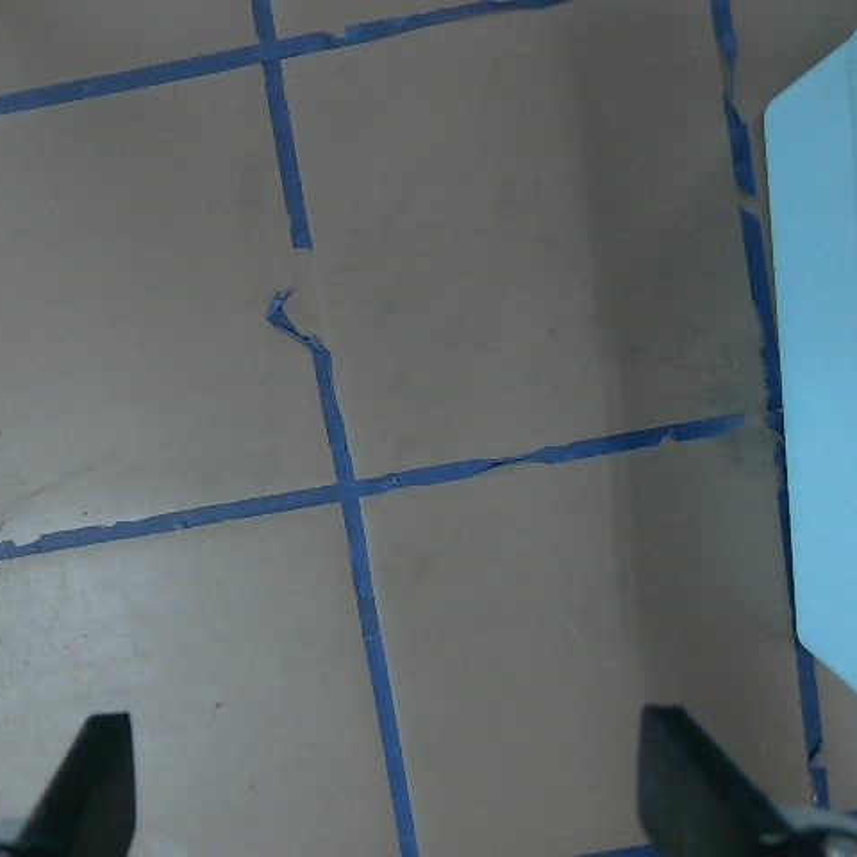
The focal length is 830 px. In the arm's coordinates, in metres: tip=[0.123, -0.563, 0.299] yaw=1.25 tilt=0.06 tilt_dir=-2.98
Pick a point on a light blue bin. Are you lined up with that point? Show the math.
Light blue bin: at (825, 125)
Spot straight below the gripper: (359, 512)
Error right in the image ≈ 0.219 m
Error up in the image ≈ 0.190 m
Image right, in the arm's axes = (cos(yaw), sin(yaw)) = (cos(1.25), sin(1.25)) = (0.315, 0.949)
Image up, in the arm's axes = (-sin(yaw), cos(yaw)) = (-0.949, 0.315)
Move = error right * image right + error up * image up = 0.219 * (0.315, 0.949) + 0.190 * (-0.949, 0.315) = (-0.111, 0.268) m
Goal = tip + move = (0.123, -0.563) + (-0.111, 0.268) = (0.012, -0.295) m
Length of the move = sqrt((-0.111)^2 + 0.268^2) = 0.290 m
Lined up (within 0.02 m)? 0.290 >= 0.02, so no
